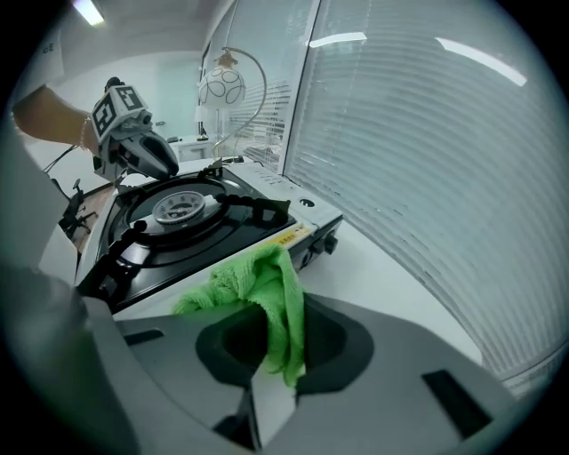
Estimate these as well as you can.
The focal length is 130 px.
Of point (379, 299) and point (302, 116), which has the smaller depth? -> point (379, 299)
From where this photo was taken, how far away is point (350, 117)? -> 10.1in
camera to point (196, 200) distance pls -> 6.2in
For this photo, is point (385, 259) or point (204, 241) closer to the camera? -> point (204, 241)
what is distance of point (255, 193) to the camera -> 7.4in
